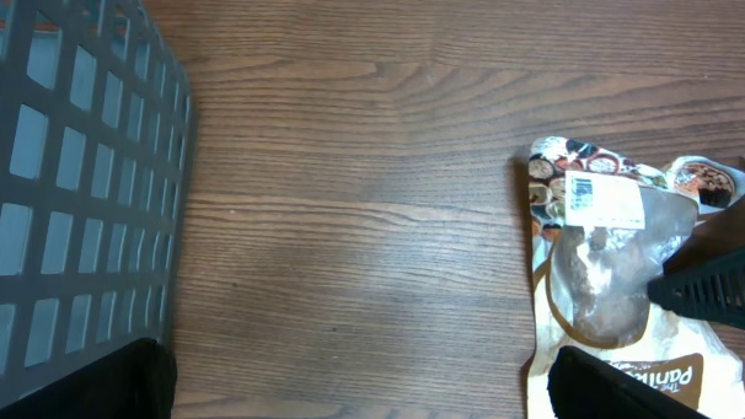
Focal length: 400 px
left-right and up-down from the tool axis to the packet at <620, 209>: right: 20.0 cm; down: 5.2 cm
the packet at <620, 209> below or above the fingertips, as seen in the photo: above
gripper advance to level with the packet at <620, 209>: 20.6 cm
